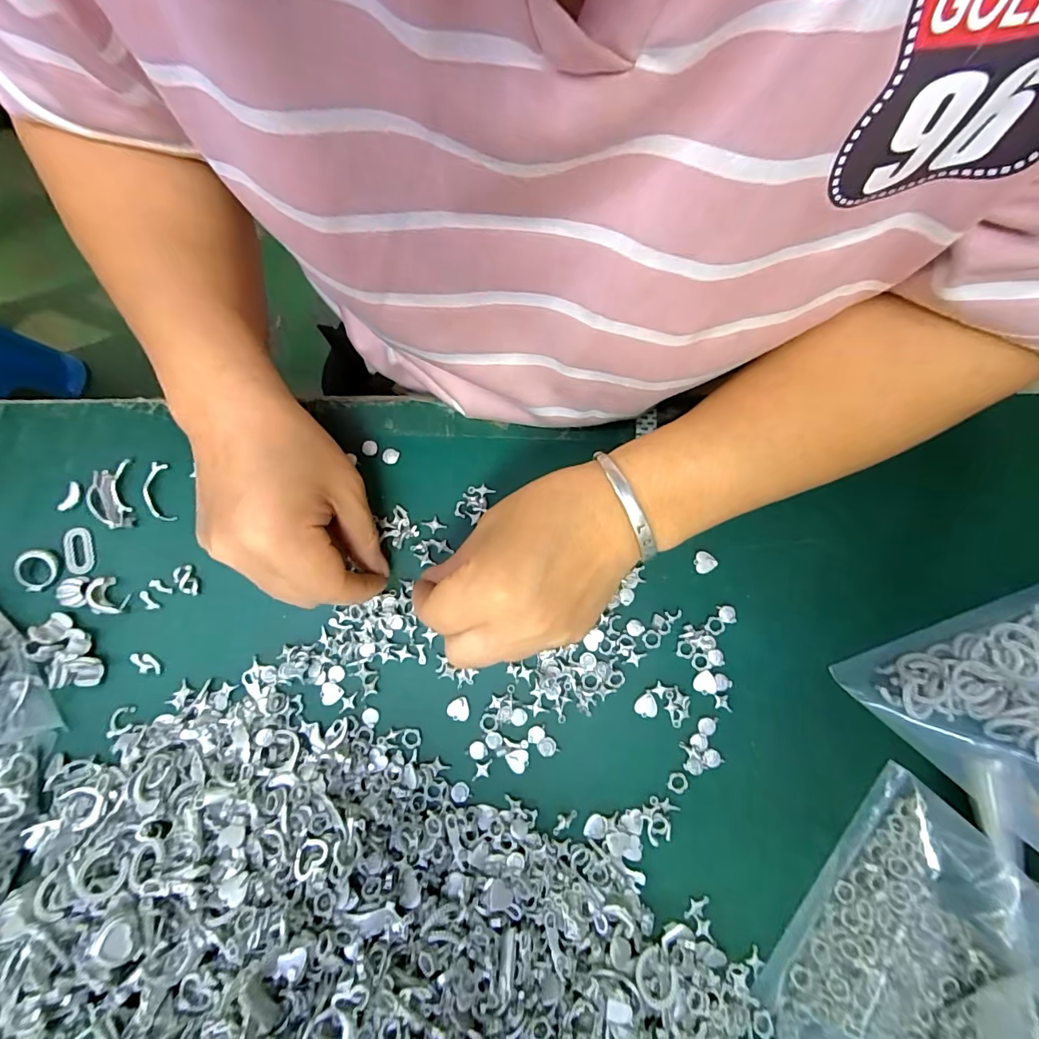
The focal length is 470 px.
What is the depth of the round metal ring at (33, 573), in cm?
27.0
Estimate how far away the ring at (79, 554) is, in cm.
27.4
